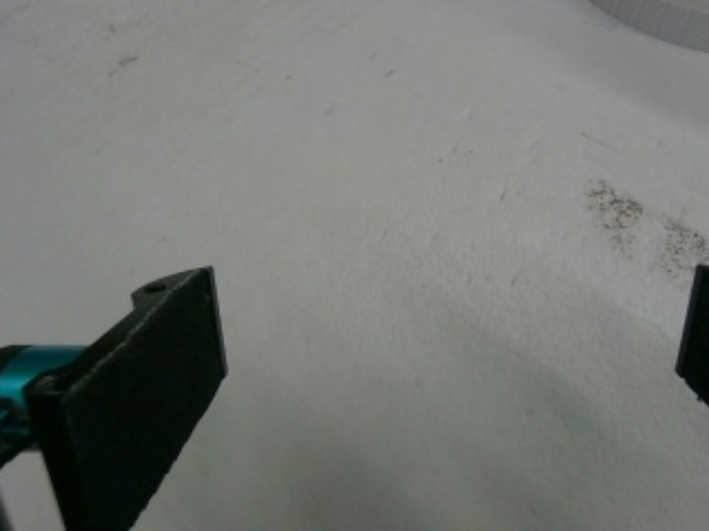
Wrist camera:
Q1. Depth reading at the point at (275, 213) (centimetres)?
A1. The point at (275, 213) sits about 17.2 cm away.

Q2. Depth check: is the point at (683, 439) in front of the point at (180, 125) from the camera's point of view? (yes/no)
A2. yes

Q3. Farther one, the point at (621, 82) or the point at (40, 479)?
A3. It would be the point at (621, 82).

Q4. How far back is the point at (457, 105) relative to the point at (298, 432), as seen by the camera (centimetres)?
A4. By about 5.7 cm.

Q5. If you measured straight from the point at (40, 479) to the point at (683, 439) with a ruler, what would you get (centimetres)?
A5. Estimated: 16.5 cm.

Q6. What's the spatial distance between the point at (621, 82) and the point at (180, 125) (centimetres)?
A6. It comes to 18.0 cm.

